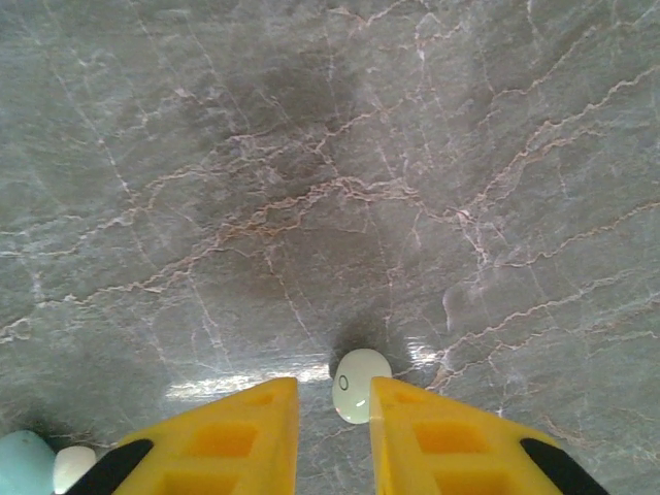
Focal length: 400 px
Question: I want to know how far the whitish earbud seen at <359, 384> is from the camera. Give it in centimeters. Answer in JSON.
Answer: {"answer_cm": 10.9}

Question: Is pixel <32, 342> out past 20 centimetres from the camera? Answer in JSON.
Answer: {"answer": false}

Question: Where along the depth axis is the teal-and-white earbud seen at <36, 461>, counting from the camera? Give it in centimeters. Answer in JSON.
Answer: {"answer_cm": 11.0}

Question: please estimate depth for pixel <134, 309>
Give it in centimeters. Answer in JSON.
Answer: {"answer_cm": 10.9}

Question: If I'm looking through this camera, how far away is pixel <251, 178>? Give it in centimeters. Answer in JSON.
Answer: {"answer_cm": 10.1}

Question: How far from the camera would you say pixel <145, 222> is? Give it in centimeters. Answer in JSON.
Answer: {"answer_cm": 10.2}

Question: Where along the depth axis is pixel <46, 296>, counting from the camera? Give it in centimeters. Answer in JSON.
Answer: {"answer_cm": 10.6}

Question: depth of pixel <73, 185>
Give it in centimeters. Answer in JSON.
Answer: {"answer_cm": 9.7}

